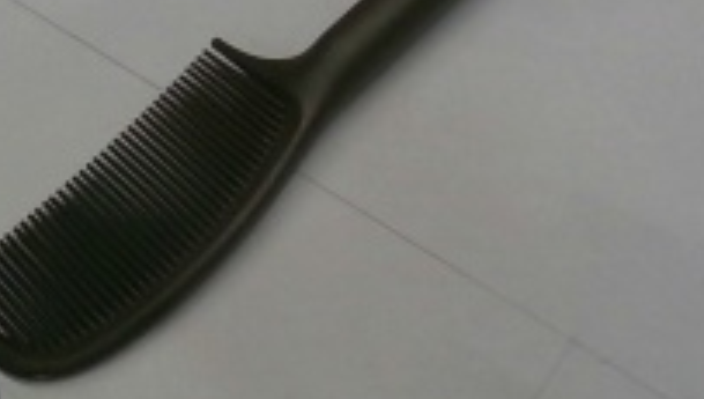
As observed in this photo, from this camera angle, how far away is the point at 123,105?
22.3cm

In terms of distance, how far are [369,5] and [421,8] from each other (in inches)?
0.58

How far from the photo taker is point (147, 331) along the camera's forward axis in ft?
0.617

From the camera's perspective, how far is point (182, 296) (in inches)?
7.51

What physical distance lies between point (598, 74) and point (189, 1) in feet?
0.411

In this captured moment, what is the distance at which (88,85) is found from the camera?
0.228 m

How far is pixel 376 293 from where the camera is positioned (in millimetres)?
191

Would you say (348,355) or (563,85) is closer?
(348,355)

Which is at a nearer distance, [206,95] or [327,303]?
[327,303]

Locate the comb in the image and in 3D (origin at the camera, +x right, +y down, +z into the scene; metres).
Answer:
[136, 216], at (-0.058, 0.005, 0.200)

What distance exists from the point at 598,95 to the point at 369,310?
0.292 ft

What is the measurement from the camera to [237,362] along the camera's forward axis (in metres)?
0.183

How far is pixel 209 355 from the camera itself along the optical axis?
0.184m

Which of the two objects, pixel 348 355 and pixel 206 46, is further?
pixel 206 46

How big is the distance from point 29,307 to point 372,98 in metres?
0.110

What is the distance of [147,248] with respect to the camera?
0.634ft

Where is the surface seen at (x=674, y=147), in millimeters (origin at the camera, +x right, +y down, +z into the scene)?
(85, -13, 208)

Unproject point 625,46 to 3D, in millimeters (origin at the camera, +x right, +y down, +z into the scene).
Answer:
(77, -43, 225)
